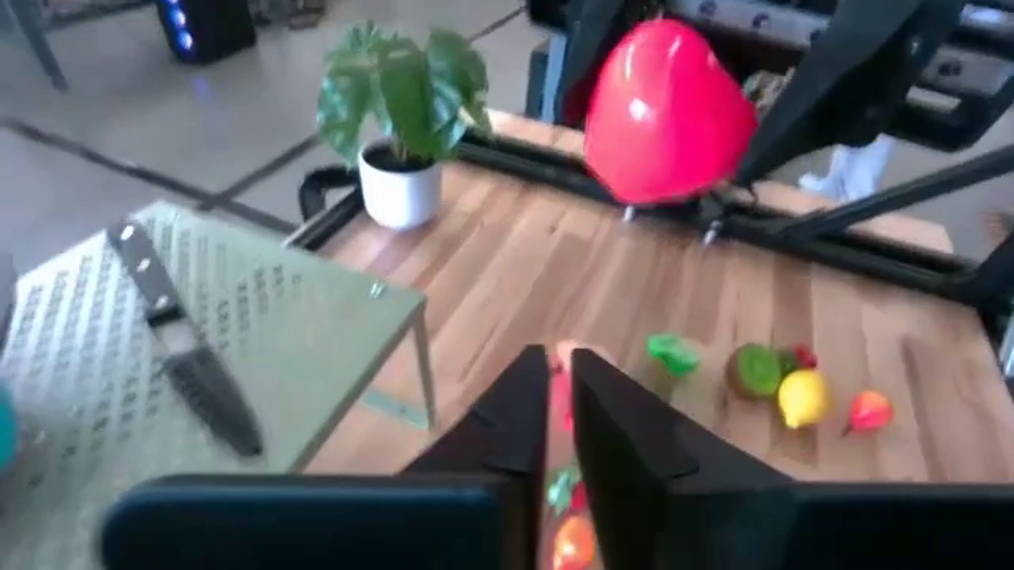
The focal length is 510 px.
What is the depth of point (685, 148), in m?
0.151
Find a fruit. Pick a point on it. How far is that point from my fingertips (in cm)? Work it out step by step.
Where the fingertips would meet: pixel (557, 379), depth ≈ 11.0 cm
Fruit: pixel (804, 398), depth ≈ 44.7 cm
Ahead = object depth - fingertip depth = 44.7 - 11.0 = 33.7 cm
Right of the fingertips ≈ 24.8 cm
Down from the fingertips ≈ 7.7 cm
Distance = √(ahead² + right² + down²) = √(33.7² + 24.8² + 7.7²) = 42.5 cm
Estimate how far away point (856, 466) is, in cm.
43.5
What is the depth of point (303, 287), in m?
0.332
